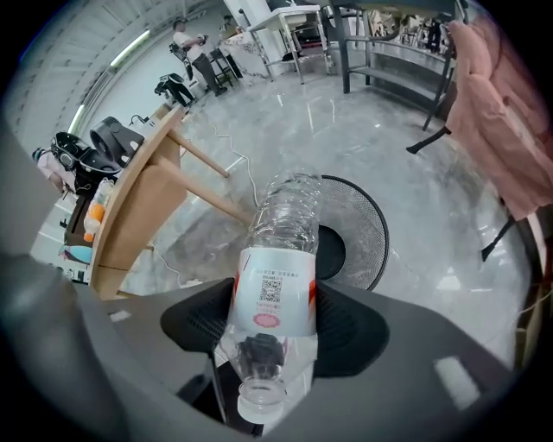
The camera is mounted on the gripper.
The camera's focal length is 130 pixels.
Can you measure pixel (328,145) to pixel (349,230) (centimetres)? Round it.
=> Approximately 45 cm.
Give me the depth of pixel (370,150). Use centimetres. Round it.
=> Approximately 50 cm.
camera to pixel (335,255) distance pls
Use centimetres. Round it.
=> Approximately 41 cm.
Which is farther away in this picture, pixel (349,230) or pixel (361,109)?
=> Pixel (361,109).
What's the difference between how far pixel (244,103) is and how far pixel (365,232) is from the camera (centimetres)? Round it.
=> Approximately 79 cm.
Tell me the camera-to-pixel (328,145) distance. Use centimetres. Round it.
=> Approximately 59 cm.
